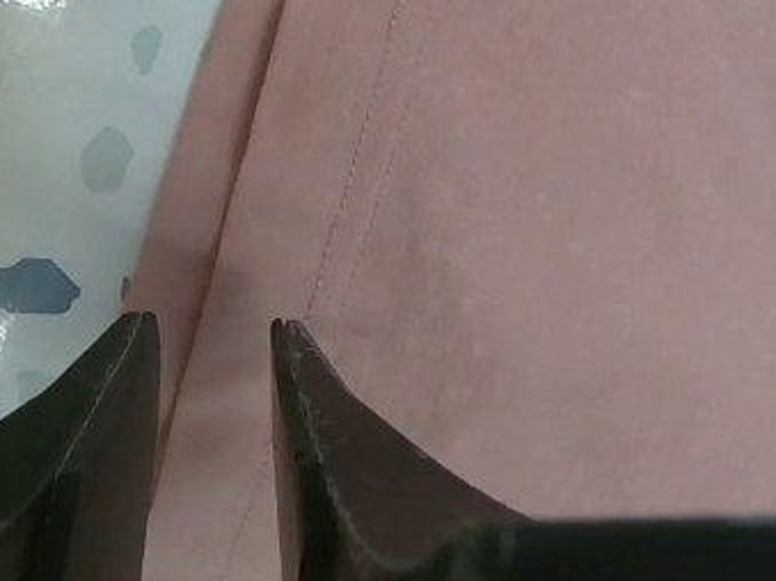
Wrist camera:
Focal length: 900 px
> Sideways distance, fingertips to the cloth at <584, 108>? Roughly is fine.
Right: 71 mm
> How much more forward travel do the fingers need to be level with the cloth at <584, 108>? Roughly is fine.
Around 45 mm
